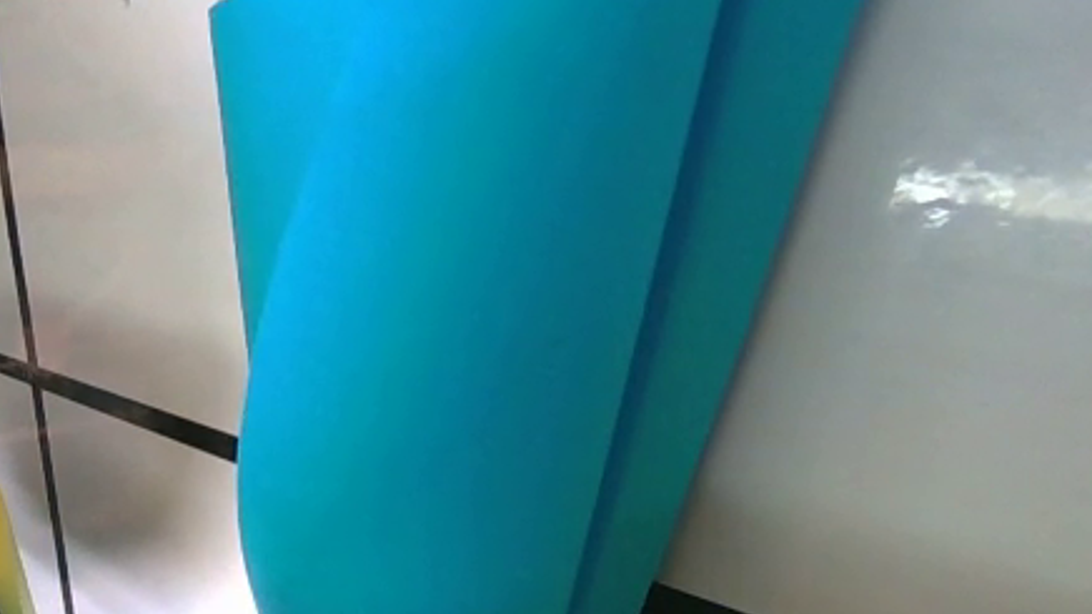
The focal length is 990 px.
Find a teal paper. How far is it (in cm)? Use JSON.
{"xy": [447, 327], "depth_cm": 6.3}
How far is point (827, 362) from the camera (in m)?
0.072
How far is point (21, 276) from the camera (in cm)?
16.7
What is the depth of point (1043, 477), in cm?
6.4
